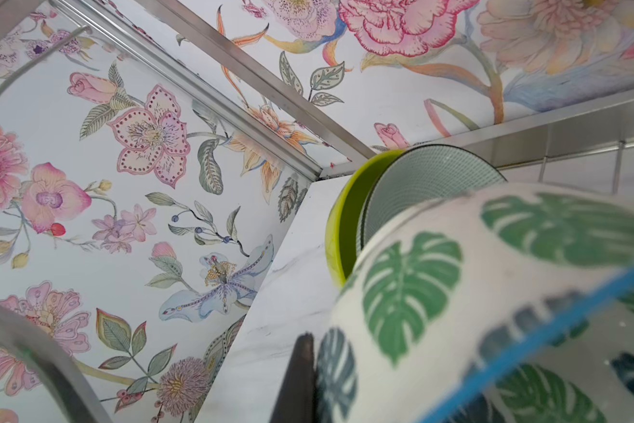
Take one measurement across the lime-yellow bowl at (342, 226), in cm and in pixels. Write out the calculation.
Physical size ≈ 7.3 cm
Opposite edges: (329, 268), (379, 153)
Size in pixels = √((379 − 329)² + (268 − 153)²) = 125 px
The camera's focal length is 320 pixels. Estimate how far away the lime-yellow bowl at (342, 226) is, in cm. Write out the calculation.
Distance = focal length × physical size ÷ size in pixels = 320 × 7.3 ÷ 125 = 18.7 cm
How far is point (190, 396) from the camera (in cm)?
59.9
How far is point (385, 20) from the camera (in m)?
0.322
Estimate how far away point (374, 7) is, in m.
0.317
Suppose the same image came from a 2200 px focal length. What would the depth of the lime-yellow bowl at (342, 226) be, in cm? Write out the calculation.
Distance = focal length × physical size ÷ size in pixels = 2200 × 7.3 ÷ 125 = 128.5 cm
